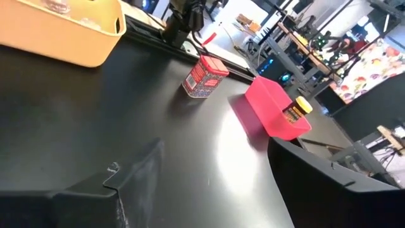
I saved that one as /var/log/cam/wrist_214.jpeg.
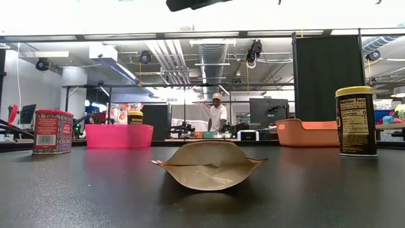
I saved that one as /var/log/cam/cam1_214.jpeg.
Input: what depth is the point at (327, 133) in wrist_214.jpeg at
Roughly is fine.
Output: 391 centimeters.
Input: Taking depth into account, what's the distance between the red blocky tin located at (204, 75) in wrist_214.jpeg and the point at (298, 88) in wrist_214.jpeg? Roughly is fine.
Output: 338 centimeters.
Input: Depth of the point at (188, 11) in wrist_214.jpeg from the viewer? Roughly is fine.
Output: 45 centimeters.
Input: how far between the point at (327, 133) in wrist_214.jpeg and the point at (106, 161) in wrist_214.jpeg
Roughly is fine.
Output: 446 centimeters.
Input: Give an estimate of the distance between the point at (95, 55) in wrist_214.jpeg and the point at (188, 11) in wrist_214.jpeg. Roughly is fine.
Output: 23 centimeters.
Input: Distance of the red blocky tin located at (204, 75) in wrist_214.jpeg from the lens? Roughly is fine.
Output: 41 centimeters.
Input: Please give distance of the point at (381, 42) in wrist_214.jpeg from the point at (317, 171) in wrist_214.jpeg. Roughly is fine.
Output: 487 centimeters.
